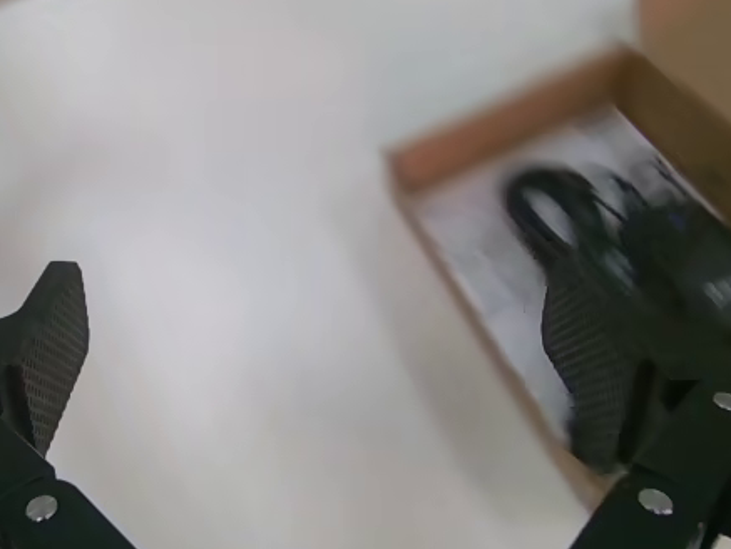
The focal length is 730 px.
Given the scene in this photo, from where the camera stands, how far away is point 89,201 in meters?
0.566

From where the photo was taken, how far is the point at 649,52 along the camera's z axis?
466mm

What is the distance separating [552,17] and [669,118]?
0.148 meters

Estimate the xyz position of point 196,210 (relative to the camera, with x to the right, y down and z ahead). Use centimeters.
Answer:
(-13.0, -4.9, 54.5)

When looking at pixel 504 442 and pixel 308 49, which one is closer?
pixel 504 442

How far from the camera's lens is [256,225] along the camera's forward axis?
1.733ft

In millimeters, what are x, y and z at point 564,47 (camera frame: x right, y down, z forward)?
(147, -170, 560)

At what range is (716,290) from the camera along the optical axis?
42.4 cm

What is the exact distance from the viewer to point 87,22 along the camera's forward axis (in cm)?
66.6

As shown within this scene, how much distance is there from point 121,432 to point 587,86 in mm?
381

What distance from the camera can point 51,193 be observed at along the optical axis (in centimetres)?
57.6

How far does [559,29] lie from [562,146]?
4.62 inches

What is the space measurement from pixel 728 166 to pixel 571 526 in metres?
0.229

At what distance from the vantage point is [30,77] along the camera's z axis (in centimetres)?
64.5

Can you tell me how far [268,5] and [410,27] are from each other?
0.134 m

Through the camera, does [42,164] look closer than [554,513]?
No

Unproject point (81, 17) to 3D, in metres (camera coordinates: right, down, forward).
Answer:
(-0.277, -0.250, 0.670)

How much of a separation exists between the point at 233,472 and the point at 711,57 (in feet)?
1.242

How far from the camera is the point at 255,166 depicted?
55.3 centimetres

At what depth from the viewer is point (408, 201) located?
1.638 ft
